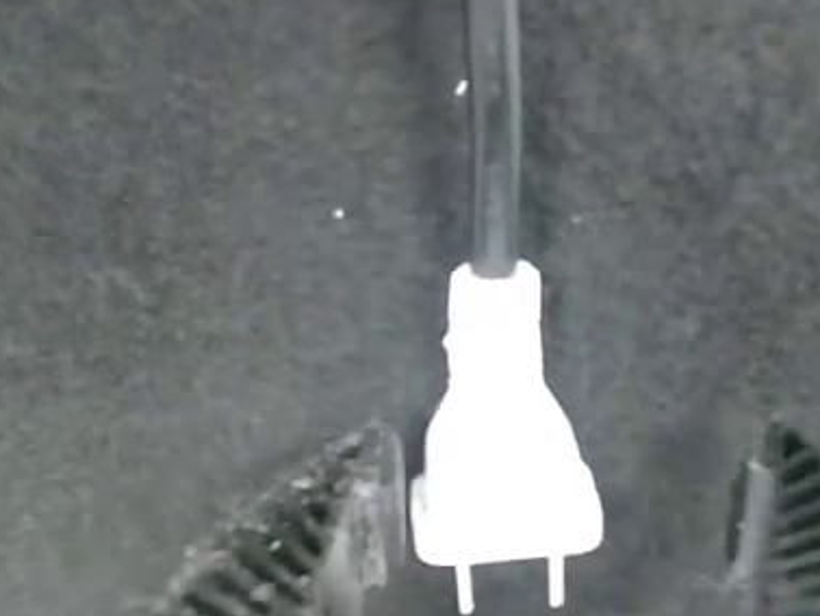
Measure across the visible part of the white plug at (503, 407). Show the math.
Actual span ≈ 3.6 cm
Opposite edges: (498, 279), (509, 561)
Apparent span = √((509 - 498)² + (561 - 279)²) = 282 px
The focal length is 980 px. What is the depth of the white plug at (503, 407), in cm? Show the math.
Depth = focal length · actual span / apparent span = 980 · 3.6 / 282 = 12.5 cm
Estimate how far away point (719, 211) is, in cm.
11.8
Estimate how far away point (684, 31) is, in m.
0.11
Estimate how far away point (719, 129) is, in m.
0.11
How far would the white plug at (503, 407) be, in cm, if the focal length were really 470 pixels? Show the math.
Depth = focal length · actual span / apparent span = 470 · 3.6 / 282 = 6.0 cm
